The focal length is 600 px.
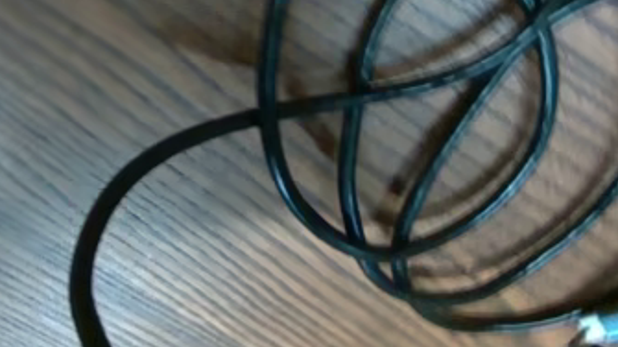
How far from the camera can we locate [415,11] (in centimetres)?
15.7

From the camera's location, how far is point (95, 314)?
18.6 centimetres

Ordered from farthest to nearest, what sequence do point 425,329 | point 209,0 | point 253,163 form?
1. point 425,329
2. point 253,163
3. point 209,0

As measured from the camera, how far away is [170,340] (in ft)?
0.64

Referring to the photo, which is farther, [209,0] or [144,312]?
[144,312]

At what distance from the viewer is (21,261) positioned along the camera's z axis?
0.580ft

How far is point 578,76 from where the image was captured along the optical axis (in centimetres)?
17.0

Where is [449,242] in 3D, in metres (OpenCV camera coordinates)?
(0.043, 0.021, 0.190)

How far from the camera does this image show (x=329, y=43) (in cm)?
15.8

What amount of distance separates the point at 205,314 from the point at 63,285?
4.5 cm

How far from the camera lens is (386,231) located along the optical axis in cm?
18.6

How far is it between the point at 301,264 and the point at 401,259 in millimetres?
31

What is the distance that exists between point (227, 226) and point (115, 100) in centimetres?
4.9

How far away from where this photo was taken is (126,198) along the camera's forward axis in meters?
0.17

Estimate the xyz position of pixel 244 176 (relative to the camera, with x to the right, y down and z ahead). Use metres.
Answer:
(-0.019, 0.001, 0.172)

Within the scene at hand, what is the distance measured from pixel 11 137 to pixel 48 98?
0.02 metres

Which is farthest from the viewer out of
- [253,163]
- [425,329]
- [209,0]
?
[425,329]

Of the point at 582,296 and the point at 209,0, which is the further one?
the point at 582,296

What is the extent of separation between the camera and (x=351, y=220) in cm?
17.4

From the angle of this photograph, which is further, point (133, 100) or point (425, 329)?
point (425, 329)

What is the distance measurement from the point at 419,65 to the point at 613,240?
91 mm

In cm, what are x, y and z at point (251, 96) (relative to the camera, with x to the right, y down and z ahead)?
(-1.6, -2.1, 16.2)

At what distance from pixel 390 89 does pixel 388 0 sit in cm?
2.3
